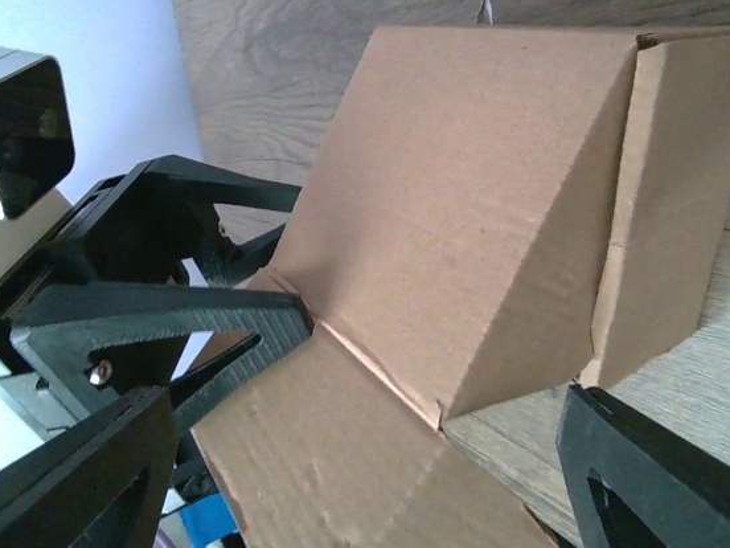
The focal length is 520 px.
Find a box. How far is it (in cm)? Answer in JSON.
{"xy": [501, 236], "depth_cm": 12.5}
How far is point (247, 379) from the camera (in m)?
0.166
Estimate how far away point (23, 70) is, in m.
0.156
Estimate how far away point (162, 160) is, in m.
0.221
